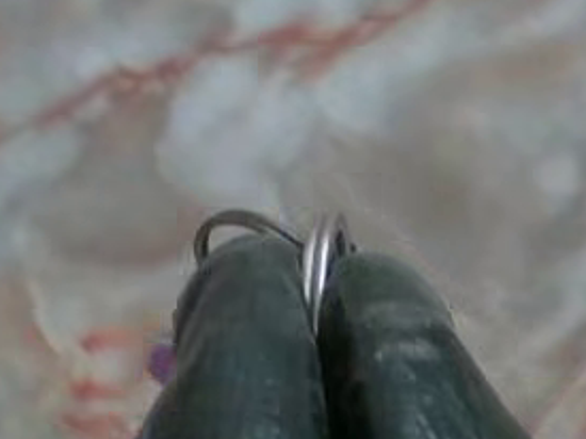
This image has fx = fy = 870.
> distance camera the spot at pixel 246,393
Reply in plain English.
The spot at pixel 246,393 sits 6.2 cm from the camera.
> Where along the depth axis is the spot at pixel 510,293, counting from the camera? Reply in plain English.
The z-distance from the camera to the spot at pixel 510,293 is 41.0 cm.
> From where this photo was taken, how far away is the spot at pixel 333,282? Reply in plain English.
Relative to the camera, the spot at pixel 333,282 sits at a depth of 8.7 cm.
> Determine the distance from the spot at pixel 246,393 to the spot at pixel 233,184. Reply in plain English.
The actual distance between the spot at pixel 246,393 and the spot at pixel 233,184 is close to 26.3 cm.
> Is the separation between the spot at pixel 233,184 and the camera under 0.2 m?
no
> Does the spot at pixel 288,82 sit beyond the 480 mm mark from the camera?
no
